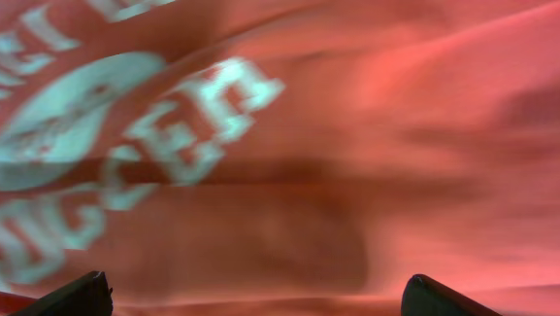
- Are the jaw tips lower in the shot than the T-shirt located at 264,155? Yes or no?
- yes
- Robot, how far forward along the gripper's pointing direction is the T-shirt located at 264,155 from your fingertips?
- ~2.9 inches
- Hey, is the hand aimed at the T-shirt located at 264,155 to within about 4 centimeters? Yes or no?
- yes
